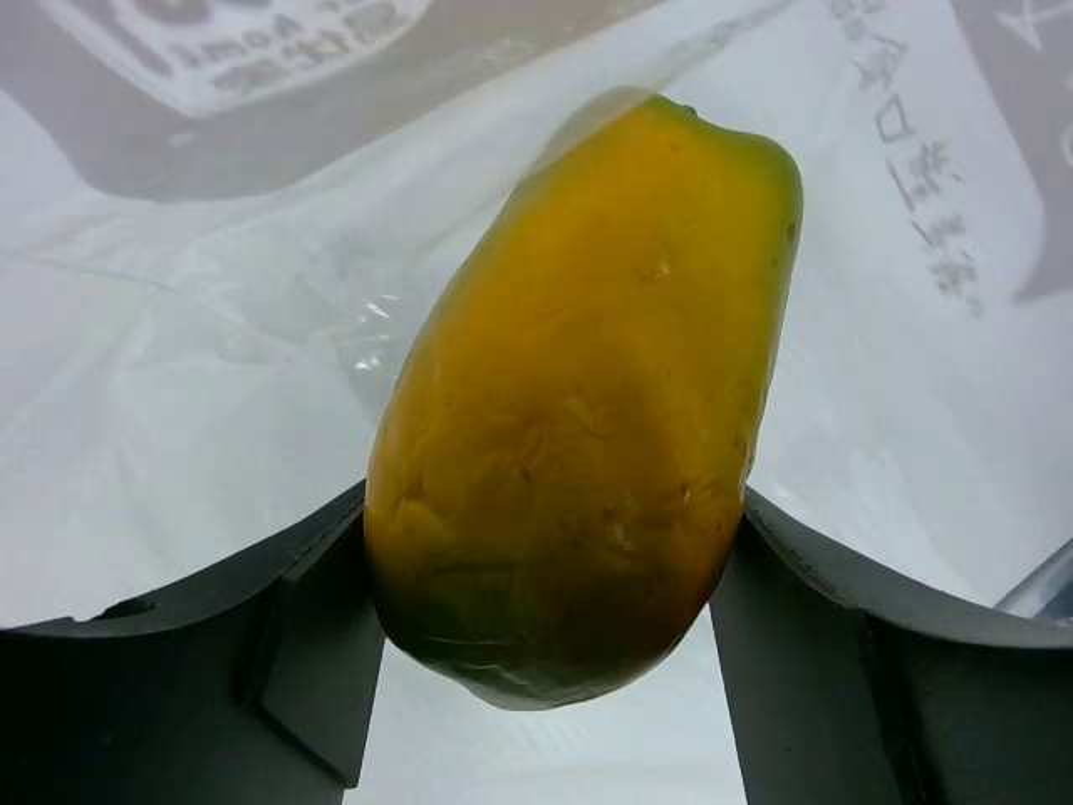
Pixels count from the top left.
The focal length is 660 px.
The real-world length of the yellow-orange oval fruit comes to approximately 3.9 inches.
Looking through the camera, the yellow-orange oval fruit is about 3.6 inches away.
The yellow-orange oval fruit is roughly 2.2 inches across.
